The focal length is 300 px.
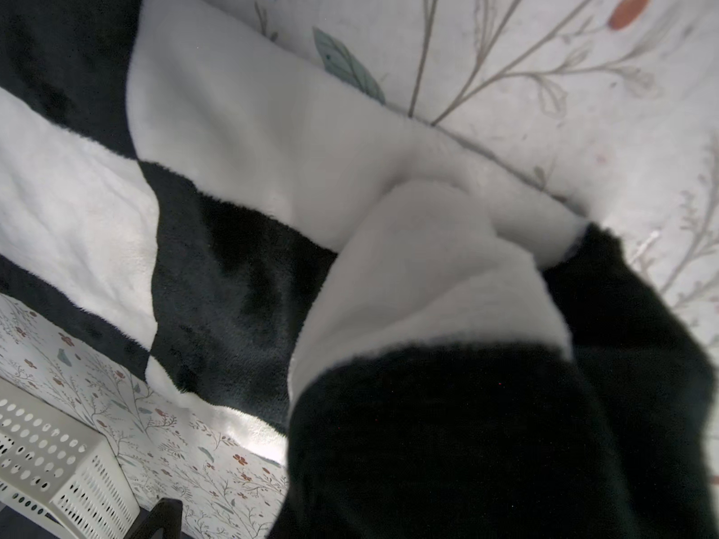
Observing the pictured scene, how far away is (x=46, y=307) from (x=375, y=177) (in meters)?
0.25

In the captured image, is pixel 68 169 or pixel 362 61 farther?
pixel 68 169

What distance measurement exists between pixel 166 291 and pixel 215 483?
0.32m

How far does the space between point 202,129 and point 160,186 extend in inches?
1.26

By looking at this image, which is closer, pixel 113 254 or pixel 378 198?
pixel 378 198

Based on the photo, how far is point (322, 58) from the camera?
0.330 ft

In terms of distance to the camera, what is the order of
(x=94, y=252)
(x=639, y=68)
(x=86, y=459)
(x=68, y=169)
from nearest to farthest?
(x=639, y=68) < (x=68, y=169) < (x=94, y=252) < (x=86, y=459)

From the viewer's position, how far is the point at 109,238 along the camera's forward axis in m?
0.15

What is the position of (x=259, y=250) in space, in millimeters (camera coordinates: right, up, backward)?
(-42, 7, -123)

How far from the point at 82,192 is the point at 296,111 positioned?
0.12 metres

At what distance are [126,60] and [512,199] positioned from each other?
0.13 m

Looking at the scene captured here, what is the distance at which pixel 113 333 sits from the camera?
0.20 metres

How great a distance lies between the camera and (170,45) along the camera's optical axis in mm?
93

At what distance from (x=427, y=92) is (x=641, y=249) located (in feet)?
0.29

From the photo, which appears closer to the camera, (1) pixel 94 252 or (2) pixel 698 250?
(2) pixel 698 250

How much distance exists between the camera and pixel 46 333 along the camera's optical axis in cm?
28.3

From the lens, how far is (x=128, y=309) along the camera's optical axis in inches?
7.07

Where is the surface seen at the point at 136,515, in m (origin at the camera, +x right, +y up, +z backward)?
(-0.427, -0.439, -0.561)

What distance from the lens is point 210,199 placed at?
0.11 m

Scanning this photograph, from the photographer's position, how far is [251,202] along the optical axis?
11.4cm

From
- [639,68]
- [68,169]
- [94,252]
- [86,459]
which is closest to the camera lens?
[639,68]

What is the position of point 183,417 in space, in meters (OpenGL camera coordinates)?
(-0.172, -0.134, -0.287)

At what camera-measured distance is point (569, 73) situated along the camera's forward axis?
3.58 inches
